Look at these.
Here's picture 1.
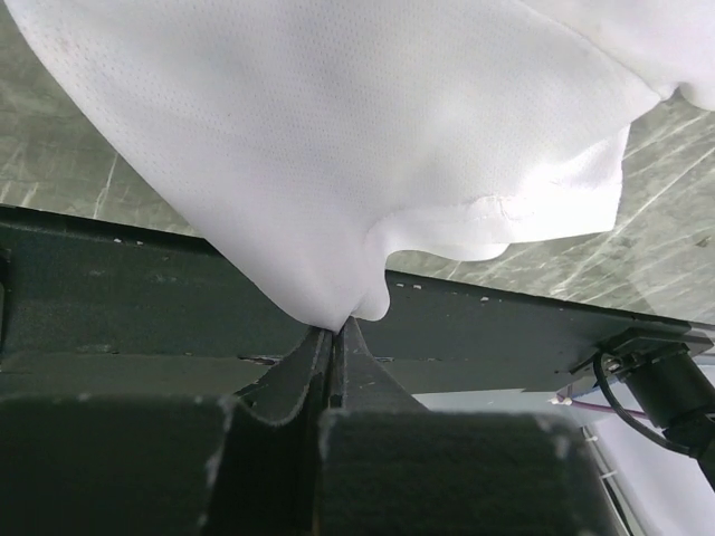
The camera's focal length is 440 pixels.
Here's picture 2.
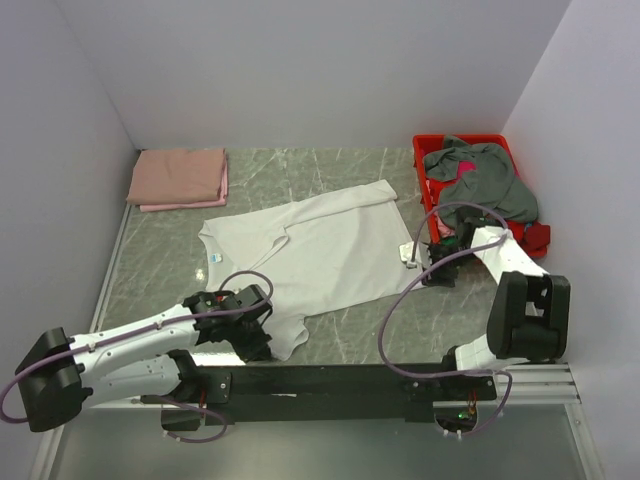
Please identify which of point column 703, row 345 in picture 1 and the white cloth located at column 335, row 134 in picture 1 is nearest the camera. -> white cloth located at column 335, row 134 in picture 1
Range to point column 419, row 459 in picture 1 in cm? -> 3.1
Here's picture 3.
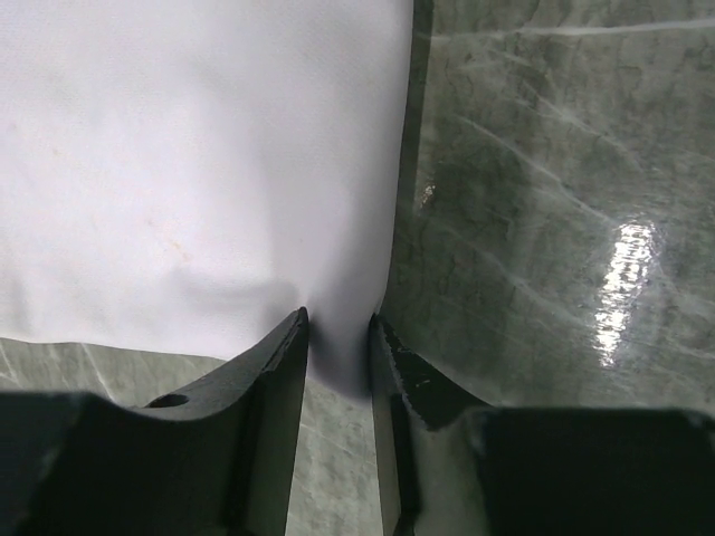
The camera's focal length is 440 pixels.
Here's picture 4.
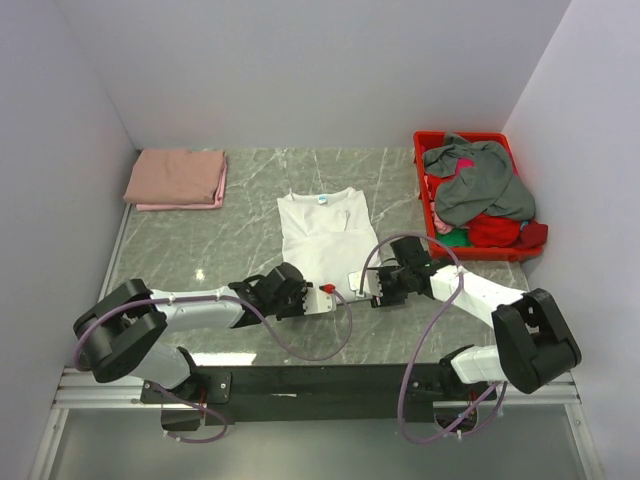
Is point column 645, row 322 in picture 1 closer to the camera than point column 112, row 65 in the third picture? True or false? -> false
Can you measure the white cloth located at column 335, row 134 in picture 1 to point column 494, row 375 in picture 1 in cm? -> 29.0
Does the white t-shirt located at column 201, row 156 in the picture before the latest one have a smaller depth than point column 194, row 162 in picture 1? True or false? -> false
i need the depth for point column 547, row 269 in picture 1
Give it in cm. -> 24.3
